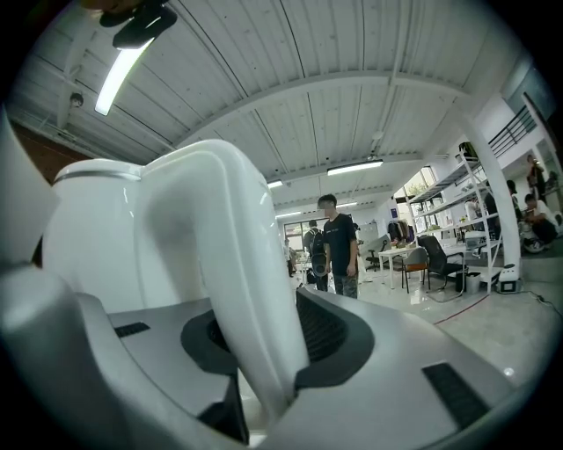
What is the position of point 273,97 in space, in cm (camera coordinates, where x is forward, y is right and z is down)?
(123.3, -9.7, -145.3)

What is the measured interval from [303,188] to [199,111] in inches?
129.85

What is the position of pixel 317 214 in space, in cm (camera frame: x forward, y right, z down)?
(523.4, 143.5, -25.2)

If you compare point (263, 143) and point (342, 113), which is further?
point (263, 143)

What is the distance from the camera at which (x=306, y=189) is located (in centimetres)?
413.0

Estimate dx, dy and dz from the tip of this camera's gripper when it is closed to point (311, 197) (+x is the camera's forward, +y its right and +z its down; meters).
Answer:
(4.640, 1.118, -0.925)

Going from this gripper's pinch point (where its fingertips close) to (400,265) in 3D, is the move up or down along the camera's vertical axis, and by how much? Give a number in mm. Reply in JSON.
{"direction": "down", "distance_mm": 1407}

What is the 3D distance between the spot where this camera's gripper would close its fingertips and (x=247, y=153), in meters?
2.77

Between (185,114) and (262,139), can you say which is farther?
(262,139)

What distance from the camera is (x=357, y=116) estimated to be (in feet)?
5.34

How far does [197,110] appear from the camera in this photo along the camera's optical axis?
1354 millimetres

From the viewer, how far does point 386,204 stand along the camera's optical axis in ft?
14.73

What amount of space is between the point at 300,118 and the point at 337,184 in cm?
261.2

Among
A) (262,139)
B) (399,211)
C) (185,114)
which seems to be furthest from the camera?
(399,211)

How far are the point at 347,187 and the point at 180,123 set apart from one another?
456.4 centimetres

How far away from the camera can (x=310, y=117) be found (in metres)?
1.72

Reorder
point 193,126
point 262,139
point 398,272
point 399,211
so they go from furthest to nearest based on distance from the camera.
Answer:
point 399,211 > point 398,272 > point 262,139 > point 193,126

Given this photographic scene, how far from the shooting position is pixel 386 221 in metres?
4.42

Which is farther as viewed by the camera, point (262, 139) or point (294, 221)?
point (294, 221)

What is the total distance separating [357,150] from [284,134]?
5.295 ft

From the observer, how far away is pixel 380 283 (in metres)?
2.65

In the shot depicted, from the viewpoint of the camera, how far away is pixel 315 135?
2.09 metres

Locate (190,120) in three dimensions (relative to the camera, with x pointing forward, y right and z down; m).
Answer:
(1.482, -1.368, -1.511)

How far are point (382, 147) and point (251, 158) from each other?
284.1 centimetres

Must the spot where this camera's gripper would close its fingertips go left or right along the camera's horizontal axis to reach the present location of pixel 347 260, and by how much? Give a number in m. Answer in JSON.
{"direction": "right", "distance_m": 0.756}

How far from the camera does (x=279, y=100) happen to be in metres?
1.44

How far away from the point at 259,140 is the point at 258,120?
0.41 meters
